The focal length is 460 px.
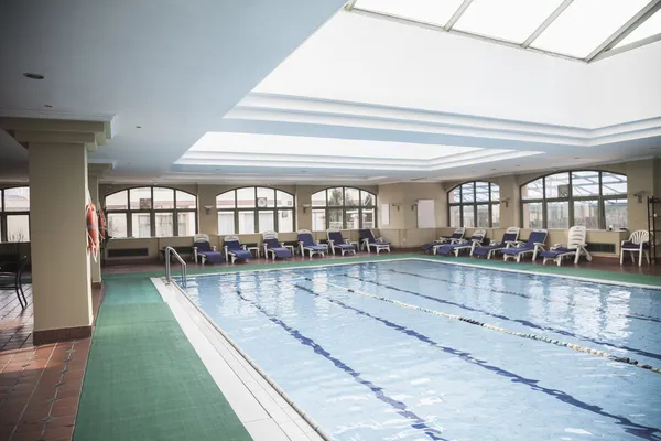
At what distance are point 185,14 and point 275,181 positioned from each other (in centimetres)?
1457

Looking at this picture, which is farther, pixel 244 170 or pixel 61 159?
pixel 244 170

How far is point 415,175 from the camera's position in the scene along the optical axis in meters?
16.0

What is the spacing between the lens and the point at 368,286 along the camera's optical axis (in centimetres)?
1023

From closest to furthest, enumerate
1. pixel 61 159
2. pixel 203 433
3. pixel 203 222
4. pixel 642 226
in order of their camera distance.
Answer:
1. pixel 203 433
2. pixel 61 159
3. pixel 642 226
4. pixel 203 222

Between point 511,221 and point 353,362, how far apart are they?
520 inches

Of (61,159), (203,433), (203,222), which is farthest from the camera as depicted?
(203,222)

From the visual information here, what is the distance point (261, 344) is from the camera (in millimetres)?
5863

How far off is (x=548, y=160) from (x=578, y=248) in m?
2.74

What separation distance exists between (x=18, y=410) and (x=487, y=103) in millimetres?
7657

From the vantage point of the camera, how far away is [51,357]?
5.12m

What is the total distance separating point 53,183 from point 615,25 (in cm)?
865

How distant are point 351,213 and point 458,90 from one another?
12.5 metres

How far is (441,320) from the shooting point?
7020mm

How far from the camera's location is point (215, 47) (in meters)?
3.58

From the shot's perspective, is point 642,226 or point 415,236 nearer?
point 642,226

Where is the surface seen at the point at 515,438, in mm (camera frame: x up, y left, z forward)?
(-1568, -1330, 3316)

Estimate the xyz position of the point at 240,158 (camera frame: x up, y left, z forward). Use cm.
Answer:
(161, 233, 1194)

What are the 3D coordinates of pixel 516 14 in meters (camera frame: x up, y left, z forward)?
(3.15, -2.85, 7.06)

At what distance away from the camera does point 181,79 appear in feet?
14.4

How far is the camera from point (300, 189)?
1870 centimetres

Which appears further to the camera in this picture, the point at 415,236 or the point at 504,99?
the point at 415,236

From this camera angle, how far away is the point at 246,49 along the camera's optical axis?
3.61 m
